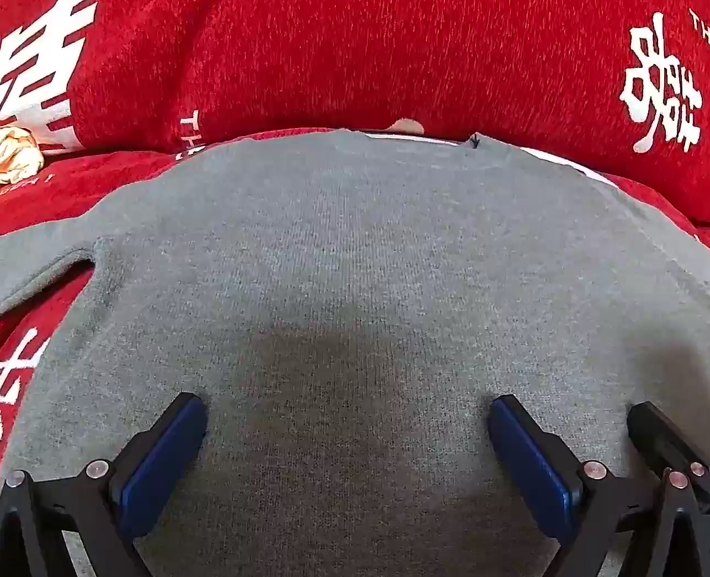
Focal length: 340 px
| distance from camera to the red cover at (344, 22) | 0.25 m |
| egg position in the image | No egg in this image |
| depth reading for the spot at (412, 564) | 0.07 m |
